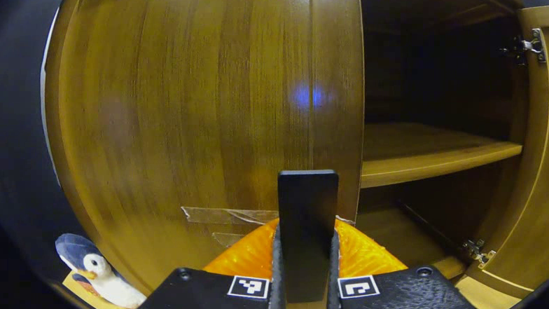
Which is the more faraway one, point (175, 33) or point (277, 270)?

Point (175, 33).

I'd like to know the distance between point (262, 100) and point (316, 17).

Approximately 70 millimetres.

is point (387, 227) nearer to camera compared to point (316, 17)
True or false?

False.

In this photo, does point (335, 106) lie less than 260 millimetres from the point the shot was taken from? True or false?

True.

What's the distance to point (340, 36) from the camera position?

Approximately 115 millimetres.

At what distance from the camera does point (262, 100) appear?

Approximately 133 millimetres.

